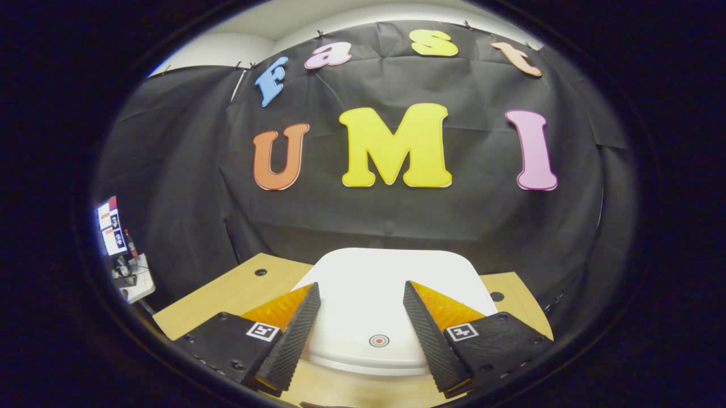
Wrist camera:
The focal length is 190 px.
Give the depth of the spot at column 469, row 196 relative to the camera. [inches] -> 18.5 in from the camera.
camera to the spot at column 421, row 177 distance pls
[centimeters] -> The depth is 51.5 cm.
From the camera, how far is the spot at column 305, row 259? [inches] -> It's about 27.4 in away.
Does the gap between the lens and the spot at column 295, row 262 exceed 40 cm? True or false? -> true
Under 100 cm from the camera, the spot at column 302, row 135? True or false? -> true
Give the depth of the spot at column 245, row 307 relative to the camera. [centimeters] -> That's 38.5 cm.
